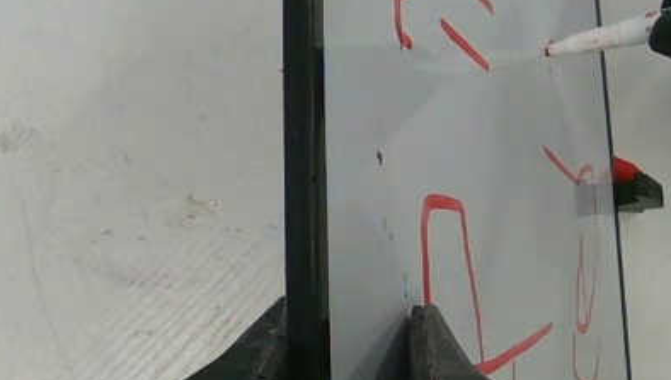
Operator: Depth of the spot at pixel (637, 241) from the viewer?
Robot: The camera is 39.8 centimeters from the spot at pixel (637, 241).
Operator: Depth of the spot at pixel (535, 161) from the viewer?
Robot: The camera is 25.0 centimeters from the spot at pixel (535, 161).
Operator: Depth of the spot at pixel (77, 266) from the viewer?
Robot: The camera is 36.5 centimeters from the spot at pixel (77, 266).
